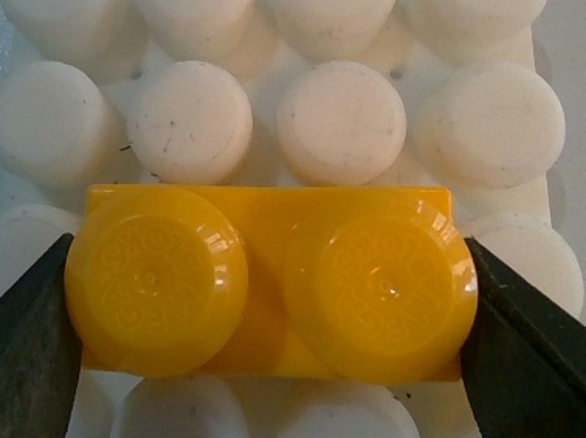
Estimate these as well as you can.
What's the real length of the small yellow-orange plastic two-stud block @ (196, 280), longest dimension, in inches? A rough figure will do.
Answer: 2
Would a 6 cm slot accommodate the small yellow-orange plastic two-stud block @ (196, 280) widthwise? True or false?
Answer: True
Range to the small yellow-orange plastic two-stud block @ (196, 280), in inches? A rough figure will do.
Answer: 3
